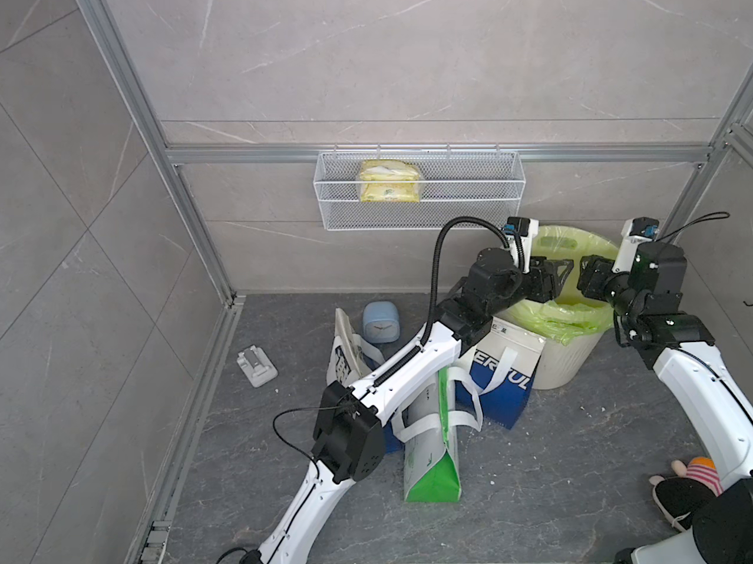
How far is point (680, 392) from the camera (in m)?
0.535
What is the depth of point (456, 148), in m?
0.918
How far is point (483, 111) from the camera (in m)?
0.881
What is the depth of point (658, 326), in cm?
56.6
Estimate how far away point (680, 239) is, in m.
1.102
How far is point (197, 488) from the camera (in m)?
0.883
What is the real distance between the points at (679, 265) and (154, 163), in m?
1.013
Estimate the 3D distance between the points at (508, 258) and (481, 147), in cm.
38.7
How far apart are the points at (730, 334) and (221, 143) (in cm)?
117.9
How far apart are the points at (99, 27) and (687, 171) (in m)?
1.215
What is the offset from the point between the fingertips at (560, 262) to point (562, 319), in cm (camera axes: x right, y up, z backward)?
0.4, -10.7, 0.0
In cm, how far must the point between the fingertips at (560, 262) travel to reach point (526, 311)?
11.1
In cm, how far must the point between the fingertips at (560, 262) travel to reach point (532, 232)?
11.4
